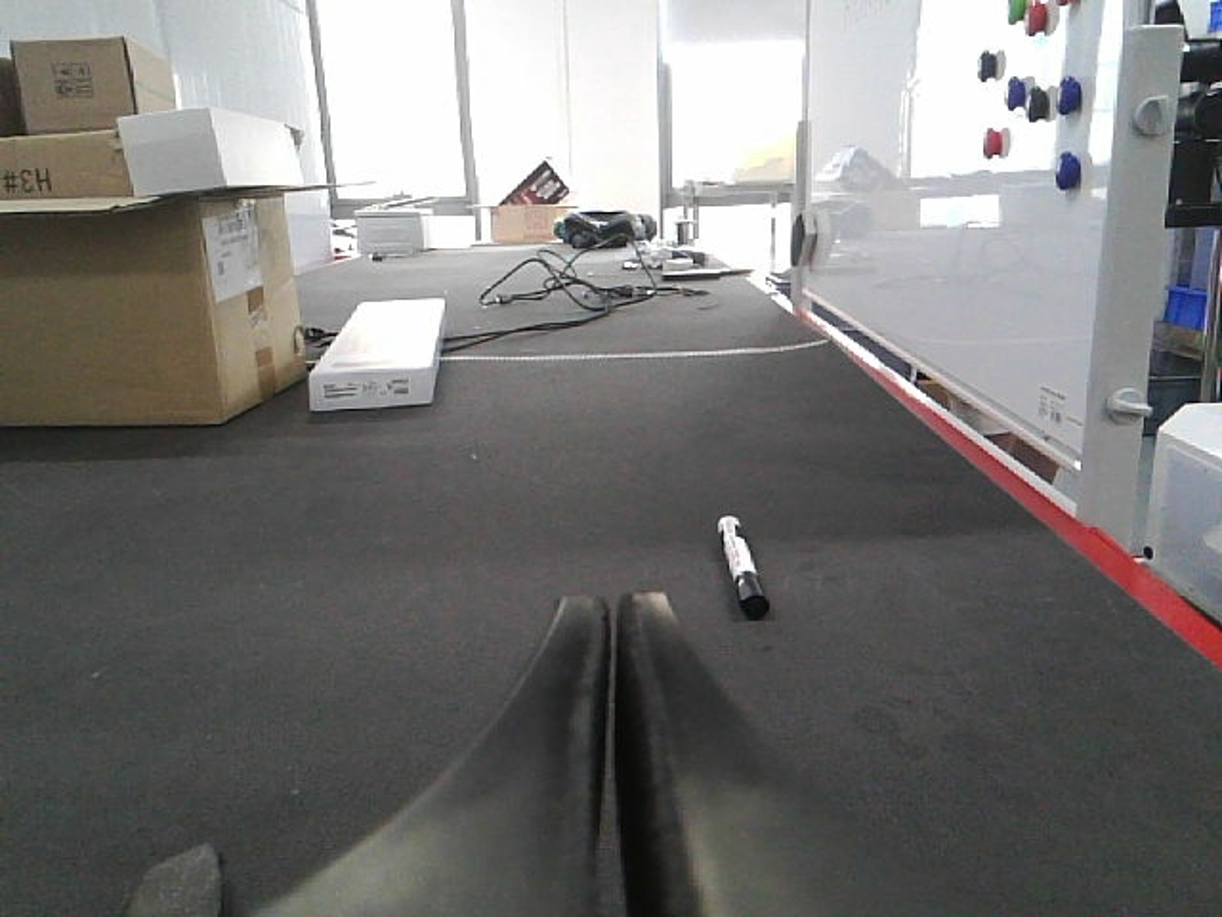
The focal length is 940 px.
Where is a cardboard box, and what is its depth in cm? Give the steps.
Position in the image: (149, 310)
Endpoints: (149, 202), (153, 423)
Size in the image = √((153 - 149)² + (423 - 202)²) = 221 px
True size ≈ 24.3 cm
Depth = focal length · true size / size in the image = 940 · 24.3 / 221 = 103.4 cm
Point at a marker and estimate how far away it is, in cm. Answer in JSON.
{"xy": [753, 602], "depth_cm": 57.4}
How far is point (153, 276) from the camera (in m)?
1.017
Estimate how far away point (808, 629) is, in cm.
56.2
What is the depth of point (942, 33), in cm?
104.1
